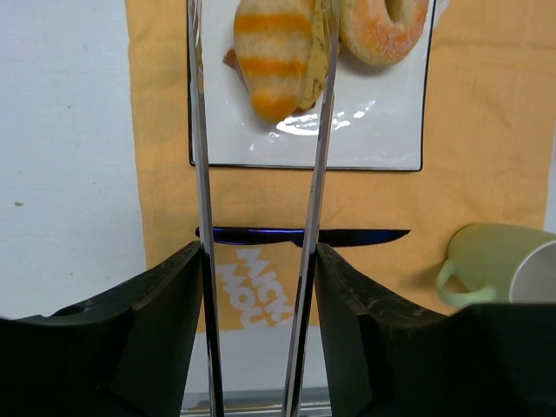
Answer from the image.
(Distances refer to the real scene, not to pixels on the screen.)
**Question:** How much distance lies between the spot at pixel 267,175 and the spot at pixel 103,53, point to point?
**Answer:** roughly 17.8 cm

**Question:** How much distance lies between the spot at pixel 118,169 and the spot at pixel 531,351, point to point?
**Answer:** roughly 32.9 cm

**Question:** How much distance lies between the spot at pixel 423,199 and the spot at pixel 209,109, point to point?
**Answer:** roughly 22.8 cm

**Question:** What's the difference between how far the spot at pixel 414,294 is and how far the spot at pixel 531,351 is from the camera?
**Answer:** roughly 33.5 cm

**Question:** the depth at the spot at pixel 103,53?
**Answer:** roughly 29.3 cm

**Question:** Depth to the spot at pixel 118,169, please.
**Answer:** roughly 31.2 cm

**Question:** Estimate how far from the lens the spot at pixel 267,175 is.
**Answer:** roughly 32.5 cm

